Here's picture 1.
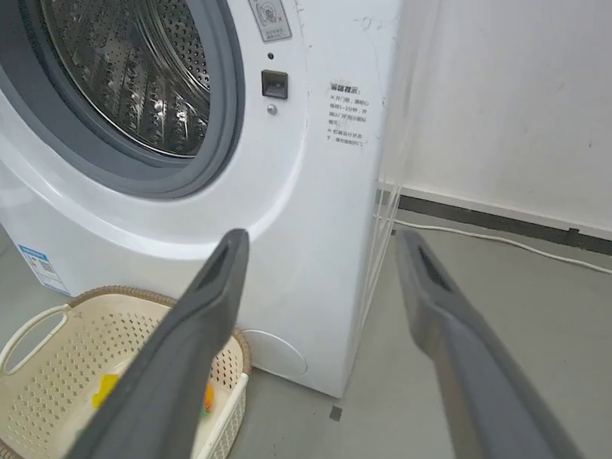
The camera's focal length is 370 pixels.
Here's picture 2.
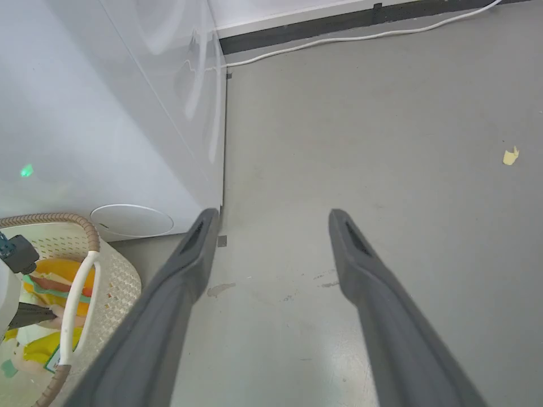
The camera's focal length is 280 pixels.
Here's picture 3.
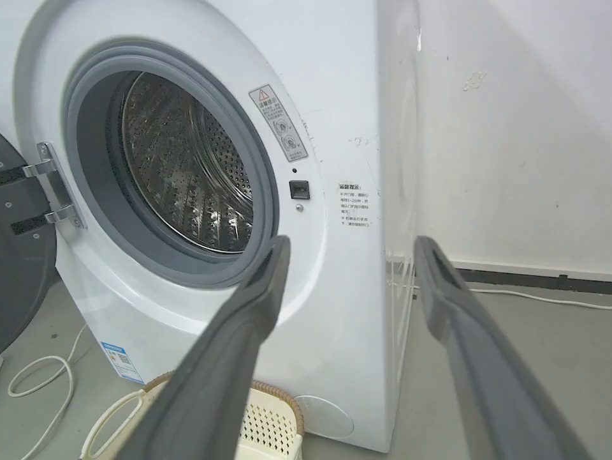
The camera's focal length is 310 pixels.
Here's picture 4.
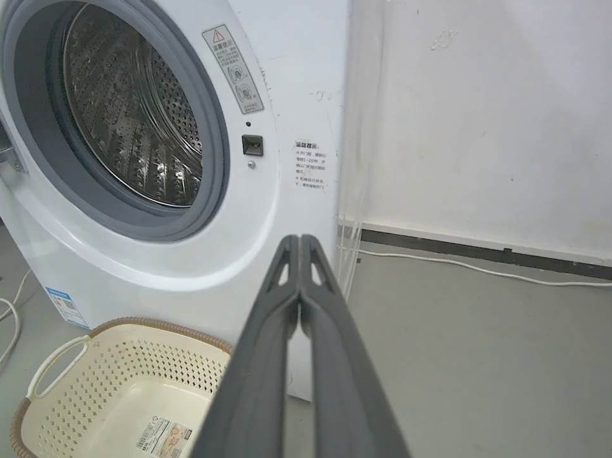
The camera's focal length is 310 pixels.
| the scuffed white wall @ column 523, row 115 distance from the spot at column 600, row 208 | 312 millimetres |
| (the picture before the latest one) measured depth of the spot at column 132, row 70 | 413 millimetres |
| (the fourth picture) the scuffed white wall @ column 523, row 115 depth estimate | 687 millimetres |
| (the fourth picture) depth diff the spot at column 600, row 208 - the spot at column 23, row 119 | 343 millimetres |
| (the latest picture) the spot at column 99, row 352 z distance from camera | 530 millimetres |
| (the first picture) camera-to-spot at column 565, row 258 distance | 809 millimetres |
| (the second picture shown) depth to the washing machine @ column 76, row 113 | 225 millimetres |
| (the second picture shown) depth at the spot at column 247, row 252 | 460 millimetres |
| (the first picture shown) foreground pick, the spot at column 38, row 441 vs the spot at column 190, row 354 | the spot at column 190, row 354 |
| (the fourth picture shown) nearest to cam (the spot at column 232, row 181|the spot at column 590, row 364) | the spot at column 232, row 181 |
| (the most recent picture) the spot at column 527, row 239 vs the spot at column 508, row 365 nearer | the spot at column 508, row 365 |
